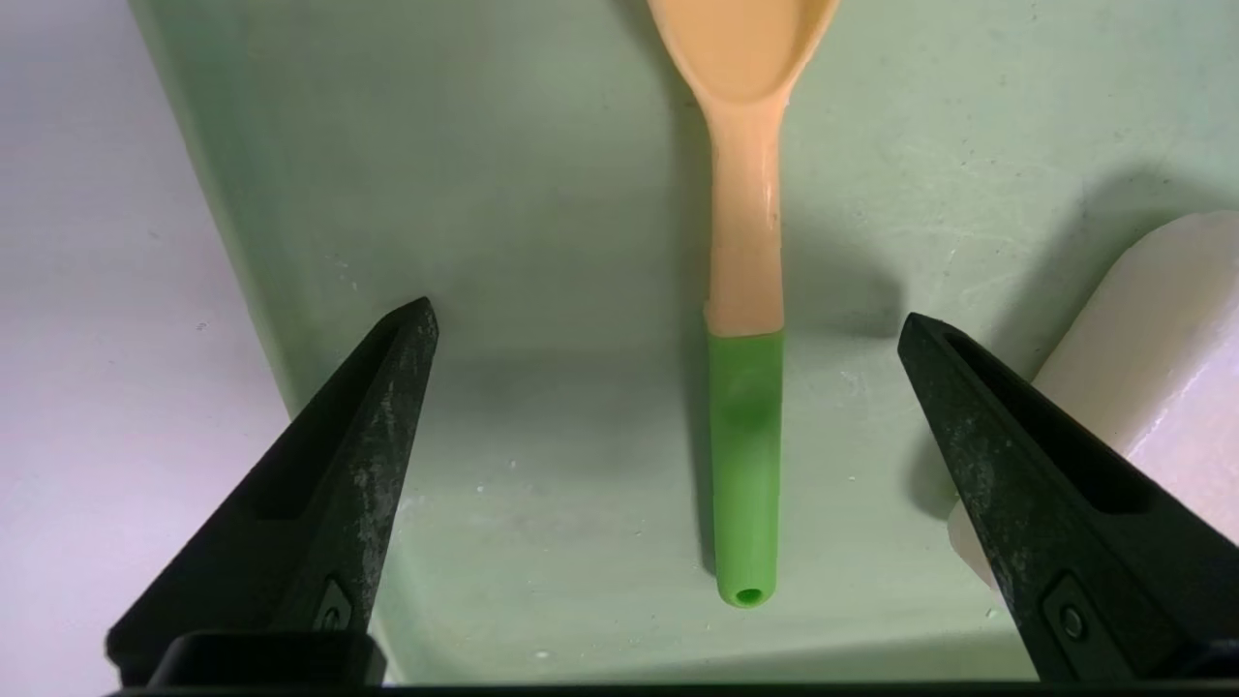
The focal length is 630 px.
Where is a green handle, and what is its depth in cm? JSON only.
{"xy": [744, 387], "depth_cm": 11.2}
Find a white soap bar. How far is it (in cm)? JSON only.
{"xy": [1142, 319], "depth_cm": 10.9}
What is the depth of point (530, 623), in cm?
15.2
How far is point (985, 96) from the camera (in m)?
0.098
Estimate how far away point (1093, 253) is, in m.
0.111
